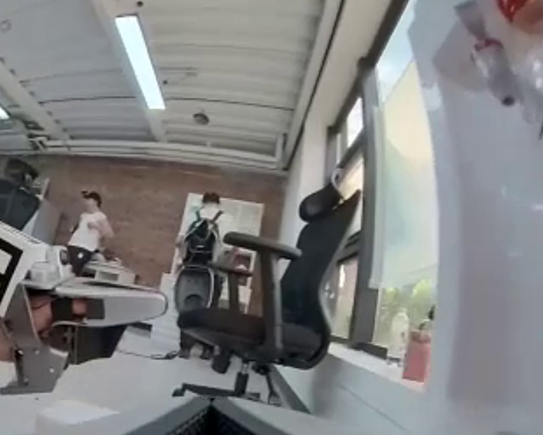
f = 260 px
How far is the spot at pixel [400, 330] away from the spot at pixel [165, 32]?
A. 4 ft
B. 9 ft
B. 9 ft
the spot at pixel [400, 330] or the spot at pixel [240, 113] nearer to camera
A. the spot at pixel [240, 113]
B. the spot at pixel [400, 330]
B. the spot at pixel [400, 330]
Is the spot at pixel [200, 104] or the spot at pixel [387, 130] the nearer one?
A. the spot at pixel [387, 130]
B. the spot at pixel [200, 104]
A. the spot at pixel [387, 130]
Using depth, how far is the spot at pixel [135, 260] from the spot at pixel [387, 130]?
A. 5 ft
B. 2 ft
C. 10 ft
C. 10 ft
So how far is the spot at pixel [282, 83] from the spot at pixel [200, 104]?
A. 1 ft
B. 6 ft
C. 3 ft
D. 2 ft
C. 3 ft
